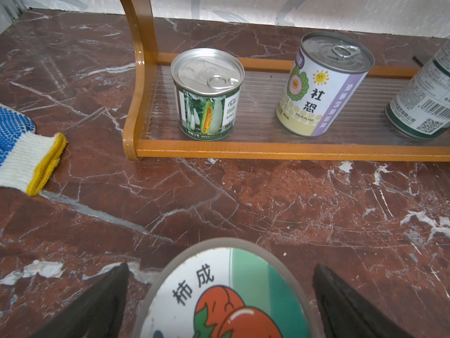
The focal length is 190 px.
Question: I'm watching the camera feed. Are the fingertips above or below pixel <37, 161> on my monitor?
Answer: below

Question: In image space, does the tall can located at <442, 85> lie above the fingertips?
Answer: yes

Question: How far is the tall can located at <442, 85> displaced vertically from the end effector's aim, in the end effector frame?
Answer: up by 7.0 cm

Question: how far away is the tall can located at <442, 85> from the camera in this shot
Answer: roughly 21.4 cm

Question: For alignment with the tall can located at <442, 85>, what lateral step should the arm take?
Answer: right by 25.3 cm

